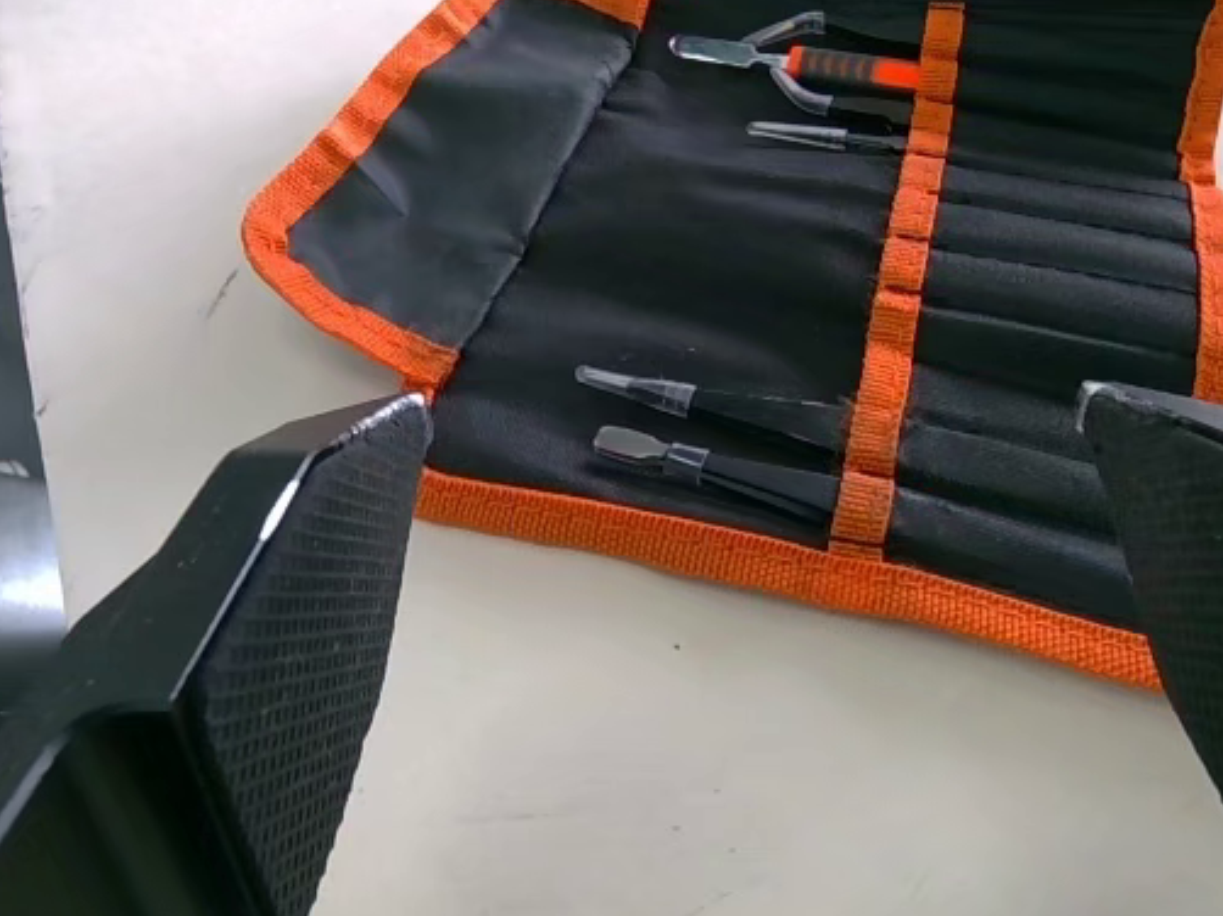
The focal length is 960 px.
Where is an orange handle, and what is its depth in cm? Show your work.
Position in the image: (814, 66)
Edges: (786, 63), (917, 81)
Span in the image = √((917 - 786)² + (81 - 63)²) = 132 px
Actual span ≈ 3.5 cm
Distance from the camera = focal length · actual span / span in the image = 960 · 3.5 / 132 = 25.5 cm
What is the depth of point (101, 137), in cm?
25.3
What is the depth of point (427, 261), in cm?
21.3
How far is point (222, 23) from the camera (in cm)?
29.0
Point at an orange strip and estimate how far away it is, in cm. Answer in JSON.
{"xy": [863, 512], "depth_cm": 16.7}
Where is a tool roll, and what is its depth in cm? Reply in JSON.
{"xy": [544, 196], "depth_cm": 22.6}
